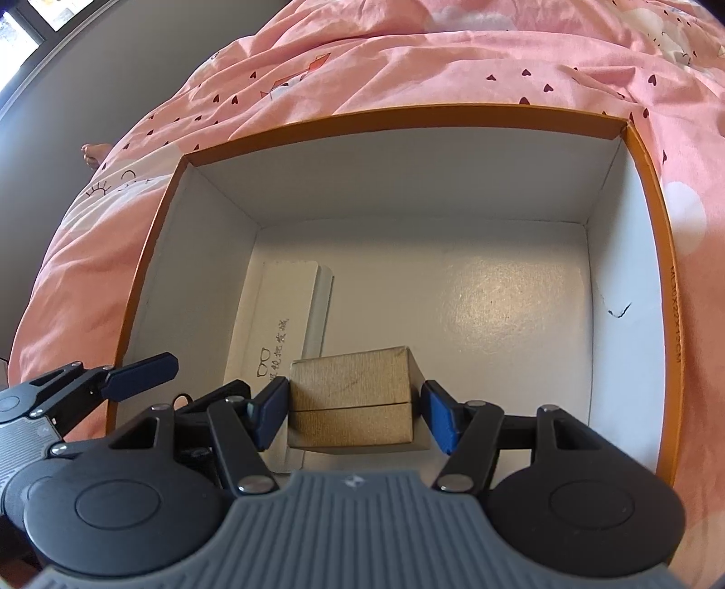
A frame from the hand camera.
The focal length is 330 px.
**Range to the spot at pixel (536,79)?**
About 0.234 m.

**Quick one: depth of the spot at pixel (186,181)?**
About 0.219 m.

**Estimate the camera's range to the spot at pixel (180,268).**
About 0.225 m.

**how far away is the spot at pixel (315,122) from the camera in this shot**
About 0.176 m.

